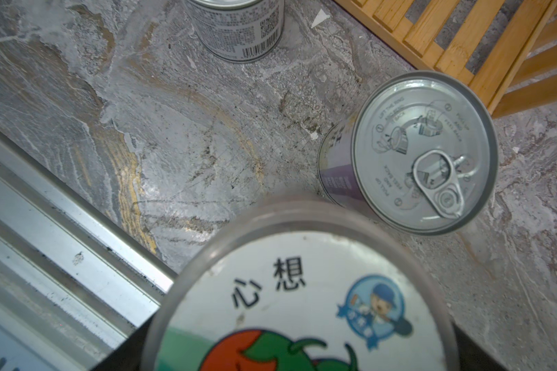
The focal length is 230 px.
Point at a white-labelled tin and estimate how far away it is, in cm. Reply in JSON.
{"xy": [420, 125], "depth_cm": 11.5}
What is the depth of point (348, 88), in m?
0.20
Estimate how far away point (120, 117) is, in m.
0.18
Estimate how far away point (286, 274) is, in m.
0.06
